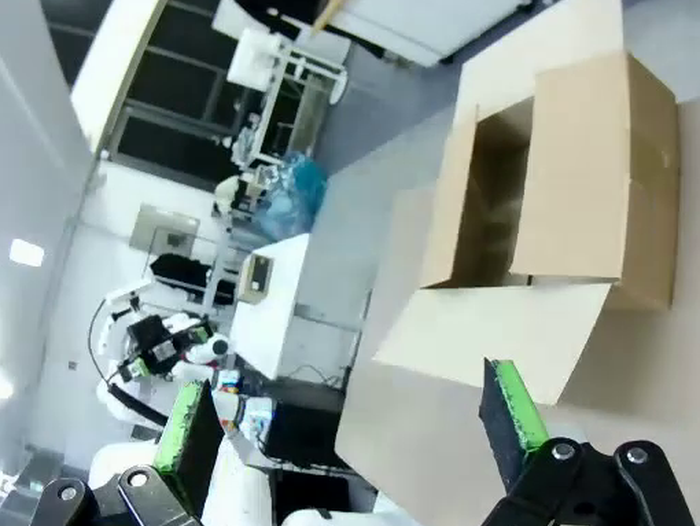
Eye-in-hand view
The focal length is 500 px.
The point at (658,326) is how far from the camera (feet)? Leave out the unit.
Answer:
1.5
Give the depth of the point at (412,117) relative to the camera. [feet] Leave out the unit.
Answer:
10.0
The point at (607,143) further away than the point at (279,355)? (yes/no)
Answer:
No
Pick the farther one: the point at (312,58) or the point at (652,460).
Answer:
point at (312,58)
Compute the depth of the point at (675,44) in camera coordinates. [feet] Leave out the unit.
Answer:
4.3
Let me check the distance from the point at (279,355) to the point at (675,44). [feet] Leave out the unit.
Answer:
5.8
